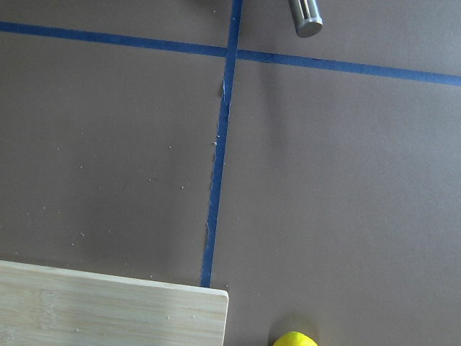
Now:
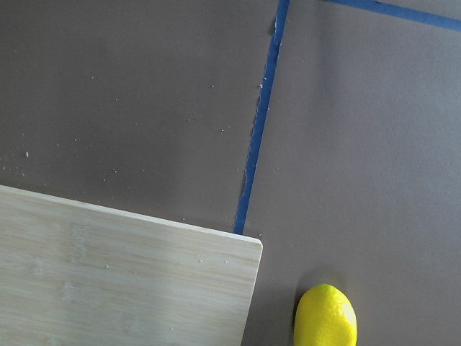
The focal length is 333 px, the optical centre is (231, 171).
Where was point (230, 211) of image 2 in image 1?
[196, 265]
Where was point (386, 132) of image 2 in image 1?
[338, 176]
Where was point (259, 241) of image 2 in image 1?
[226, 292]
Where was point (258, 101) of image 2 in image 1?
[213, 157]
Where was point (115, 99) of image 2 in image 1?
[80, 167]
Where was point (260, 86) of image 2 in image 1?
[214, 143]
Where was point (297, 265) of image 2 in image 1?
[266, 314]
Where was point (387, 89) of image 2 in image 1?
[334, 136]
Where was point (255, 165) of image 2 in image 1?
[216, 218]
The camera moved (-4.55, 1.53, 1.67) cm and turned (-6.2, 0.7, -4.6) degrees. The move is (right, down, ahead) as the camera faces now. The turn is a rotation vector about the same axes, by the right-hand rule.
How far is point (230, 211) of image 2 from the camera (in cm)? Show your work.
In image 1: (196, 265)
Lens distortion: small
Corrected for the turn = (196, 265) rotated by (6.2, -0.7, 4.6) degrees = (187, 224)
Disparity in x = 187 − 230 = -43 px
Pixels from centre = 187 − 231 = -44 px
Depth = (focal length × move right − pixels from centre × move ahead) / disparity = (333 × (-4.55) − (-44) × 1.67) / (-43) = (-1515.15 − (-73.48)) / (-43) = -1441.67 / (-43) = 33.5 cm
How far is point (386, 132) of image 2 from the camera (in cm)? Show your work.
In image 1: (338, 176)
Lens distortion: small
Corrected for the turn = (338, 176) rotated by (6.2, -0.7, 4.6) degrees = (335, 148)
Disparity in x = 335 − 386 = -51 px
Pixels from centre = 335 − 231 = 104 px
Depth = (focal length × move right − pixels from centre × move ahead) / disparity = (333 × (-4.55) − 104 × 1.67) / (-51) = (-1515.15 − 173.68) / (-51) = -1688.83 / (-51) = 33.1 cm
